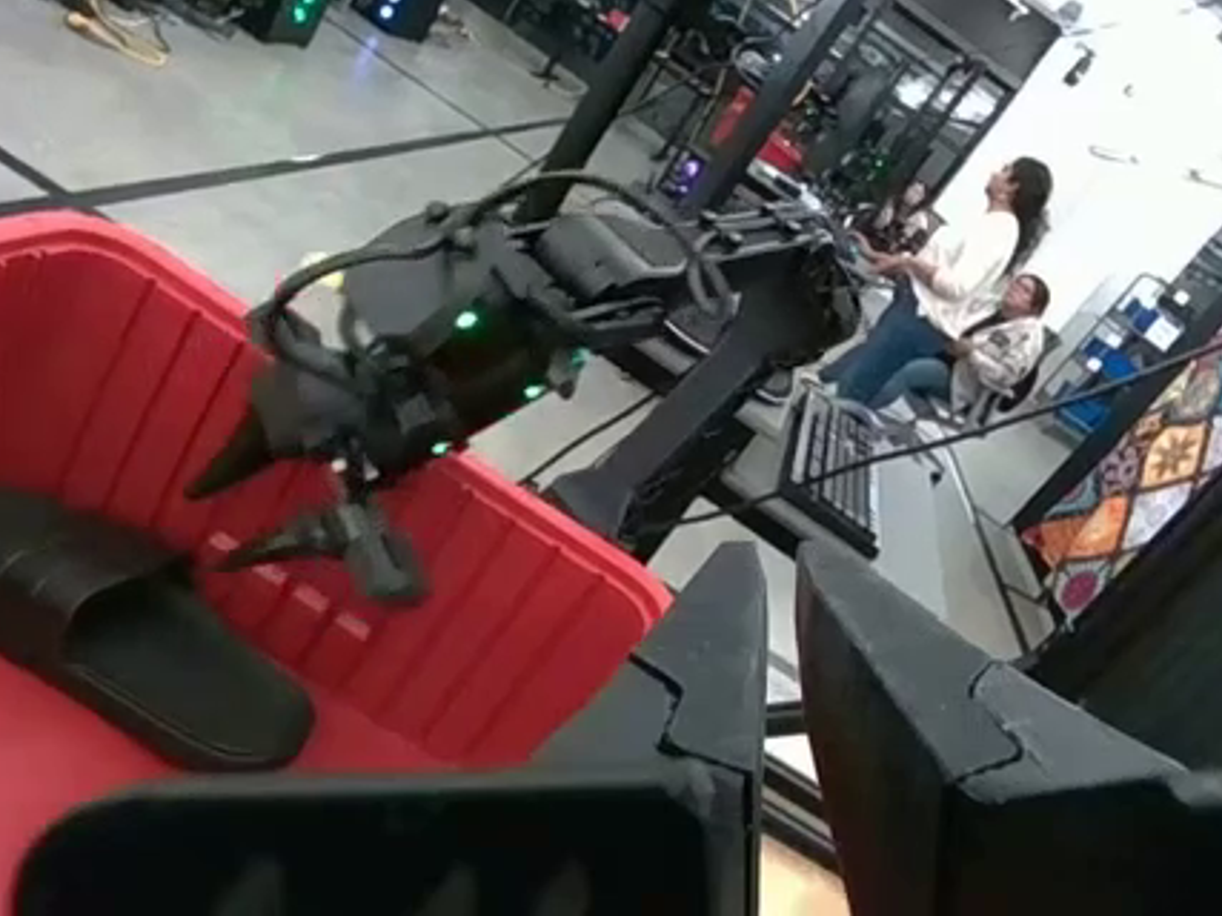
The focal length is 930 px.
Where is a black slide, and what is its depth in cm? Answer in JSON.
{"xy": [52, 582], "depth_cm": 49.2}
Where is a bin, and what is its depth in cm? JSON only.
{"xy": [10, 353], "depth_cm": 51.7}
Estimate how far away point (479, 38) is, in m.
6.085
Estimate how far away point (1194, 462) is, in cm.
360.5
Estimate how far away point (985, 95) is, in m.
5.185
